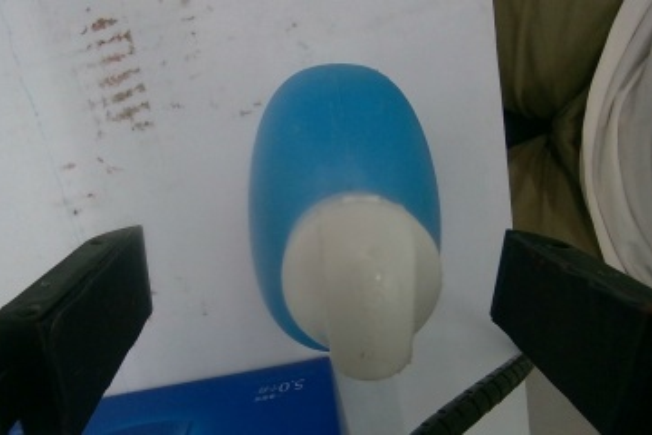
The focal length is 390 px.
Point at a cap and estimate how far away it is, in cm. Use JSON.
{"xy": [364, 280], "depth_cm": 6.8}
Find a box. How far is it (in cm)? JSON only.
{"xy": [232, 403], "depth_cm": 26.5}
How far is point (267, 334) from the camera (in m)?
0.28
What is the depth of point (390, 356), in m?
0.07
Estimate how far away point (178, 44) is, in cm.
24.7
